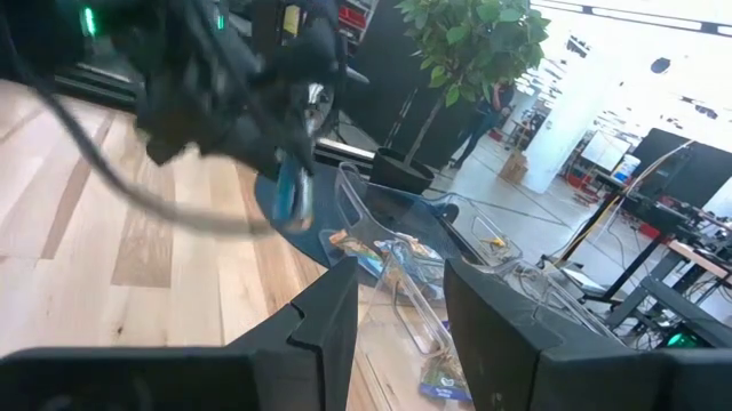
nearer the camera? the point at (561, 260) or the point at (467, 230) point at (467, 230)
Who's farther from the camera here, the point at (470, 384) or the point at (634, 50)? point at (634, 50)
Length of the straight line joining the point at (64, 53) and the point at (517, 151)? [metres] 5.50
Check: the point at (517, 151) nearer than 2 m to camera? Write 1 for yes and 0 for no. 0
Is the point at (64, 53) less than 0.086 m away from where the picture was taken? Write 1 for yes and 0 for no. 0
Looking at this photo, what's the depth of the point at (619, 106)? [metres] 4.34
